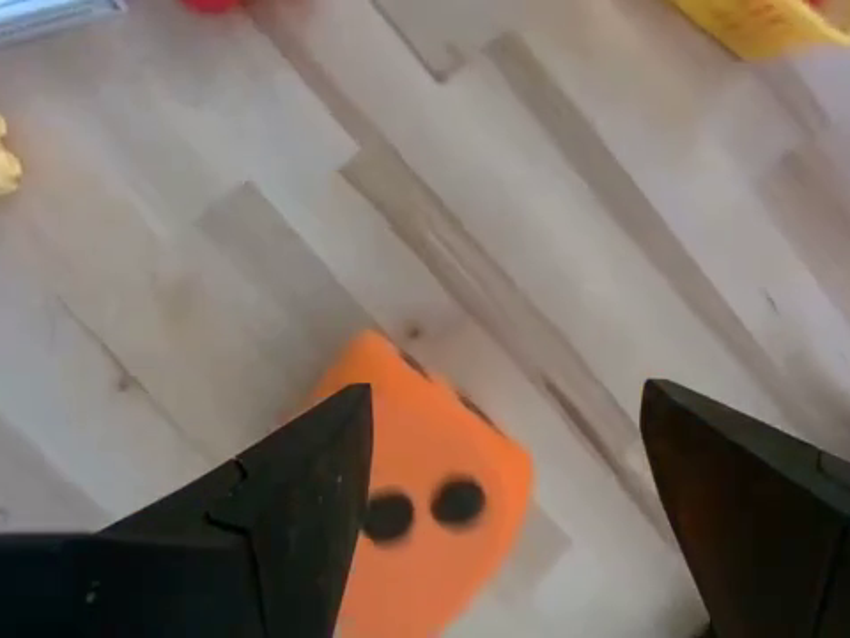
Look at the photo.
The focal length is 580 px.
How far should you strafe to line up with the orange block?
left: 1.5 centimeters
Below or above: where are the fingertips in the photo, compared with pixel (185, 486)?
above
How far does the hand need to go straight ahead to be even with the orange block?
about 5.4 centimeters
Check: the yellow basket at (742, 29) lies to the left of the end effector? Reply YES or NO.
NO
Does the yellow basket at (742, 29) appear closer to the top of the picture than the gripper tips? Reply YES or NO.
YES
